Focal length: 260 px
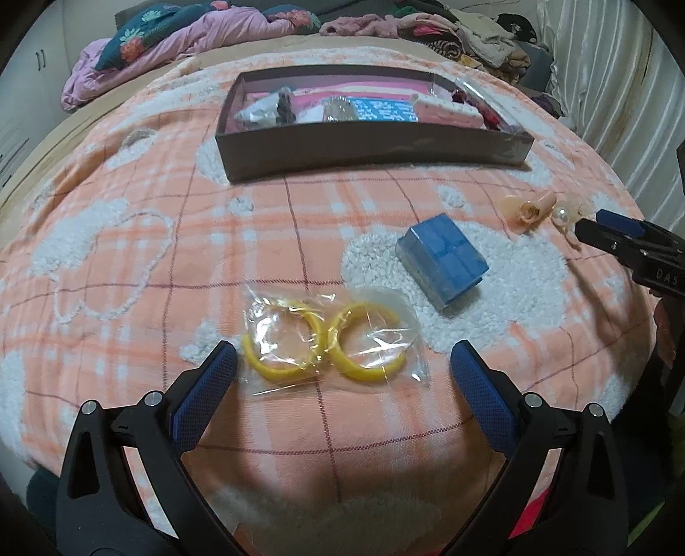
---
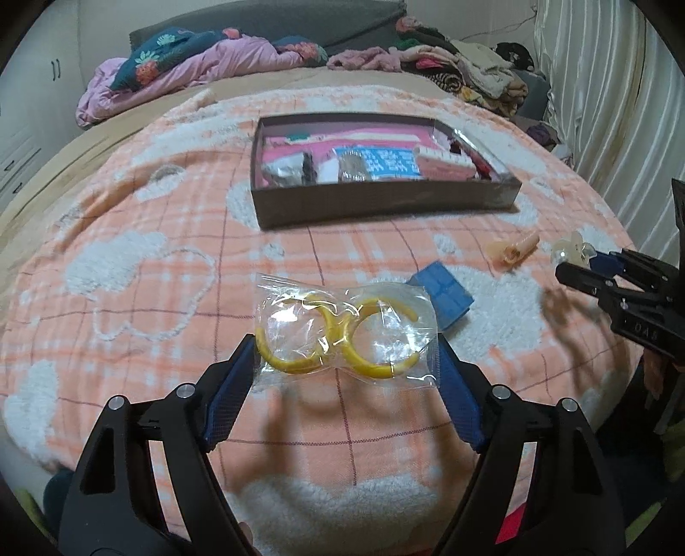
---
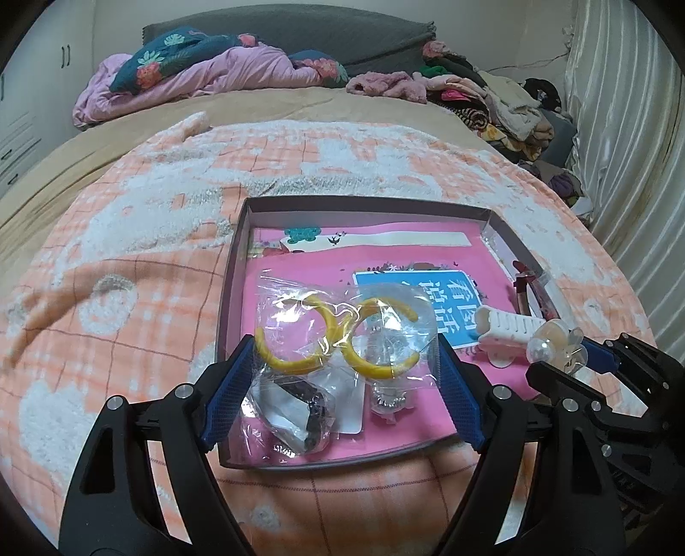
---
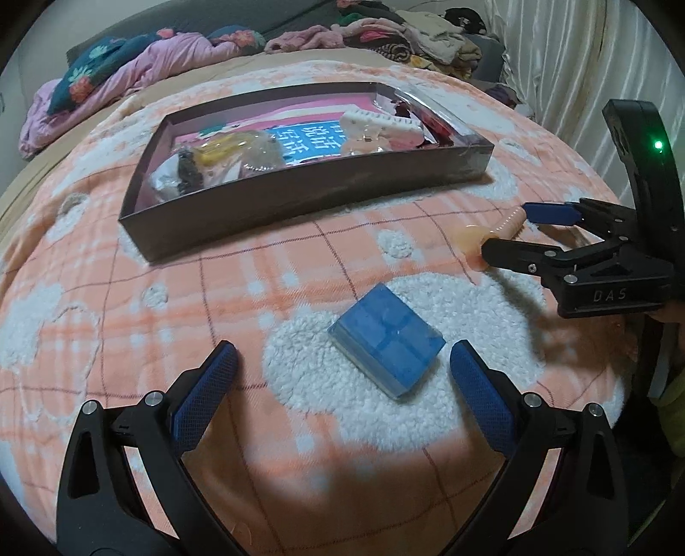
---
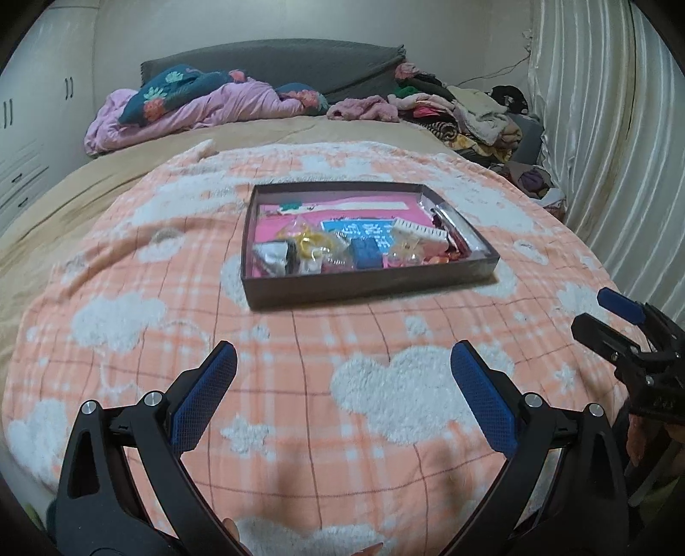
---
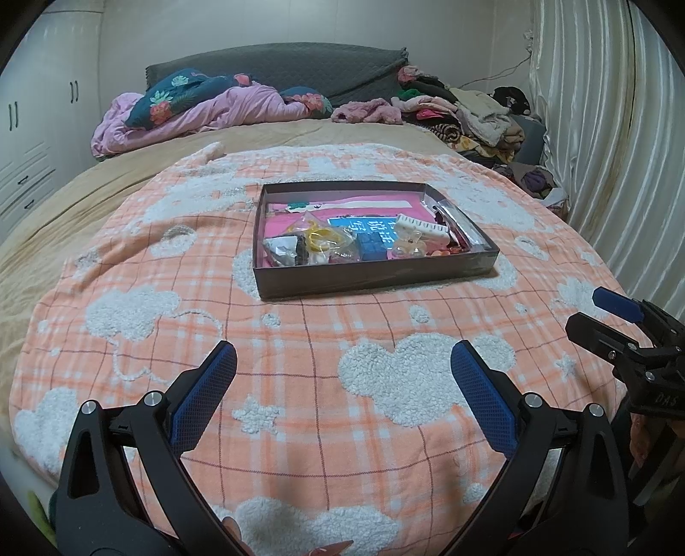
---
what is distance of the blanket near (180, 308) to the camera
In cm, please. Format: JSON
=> {"result_cm": 23.5}
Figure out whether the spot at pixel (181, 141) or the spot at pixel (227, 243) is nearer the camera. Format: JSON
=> {"result": "spot at pixel (227, 243)"}
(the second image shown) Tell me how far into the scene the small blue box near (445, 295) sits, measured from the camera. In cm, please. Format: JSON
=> {"result_cm": 16.5}
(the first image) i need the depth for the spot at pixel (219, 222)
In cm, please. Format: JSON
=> {"result_cm": 14.7}
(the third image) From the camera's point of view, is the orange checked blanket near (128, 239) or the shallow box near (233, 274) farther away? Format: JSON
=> {"result": "orange checked blanket"}
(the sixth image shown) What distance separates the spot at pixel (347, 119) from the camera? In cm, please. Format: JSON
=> {"result_cm": 126.3}
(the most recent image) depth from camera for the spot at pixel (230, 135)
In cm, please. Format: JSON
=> {"result_cm": 100.7}
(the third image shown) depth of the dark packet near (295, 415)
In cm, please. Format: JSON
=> {"result_cm": 10.9}
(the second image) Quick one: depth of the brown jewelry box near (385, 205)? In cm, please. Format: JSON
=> {"result_cm": 23.4}
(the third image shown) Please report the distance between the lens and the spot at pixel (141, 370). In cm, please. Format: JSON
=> {"result_cm": 14.1}
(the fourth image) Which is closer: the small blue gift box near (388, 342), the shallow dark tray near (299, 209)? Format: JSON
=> {"result": "small blue gift box"}
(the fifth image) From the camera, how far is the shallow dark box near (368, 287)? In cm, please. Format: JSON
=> {"result_cm": 26.3}
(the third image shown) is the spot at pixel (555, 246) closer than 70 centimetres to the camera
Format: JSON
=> {"result": true}
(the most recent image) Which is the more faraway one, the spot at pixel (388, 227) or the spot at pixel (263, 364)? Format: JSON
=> {"result": "spot at pixel (388, 227)"}
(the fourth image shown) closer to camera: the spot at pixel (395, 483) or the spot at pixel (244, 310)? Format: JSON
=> {"result": "spot at pixel (395, 483)"}
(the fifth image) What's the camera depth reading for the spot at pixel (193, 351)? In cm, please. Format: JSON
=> {"result_cm": 19.6}
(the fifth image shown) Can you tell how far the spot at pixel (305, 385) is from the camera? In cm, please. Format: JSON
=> {"result_cm": 19.2}
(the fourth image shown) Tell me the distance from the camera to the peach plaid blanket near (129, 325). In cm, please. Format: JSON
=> {"result_cm": 11.0}
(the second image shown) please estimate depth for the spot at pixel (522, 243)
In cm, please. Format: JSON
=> {"result_cm": 21.8}
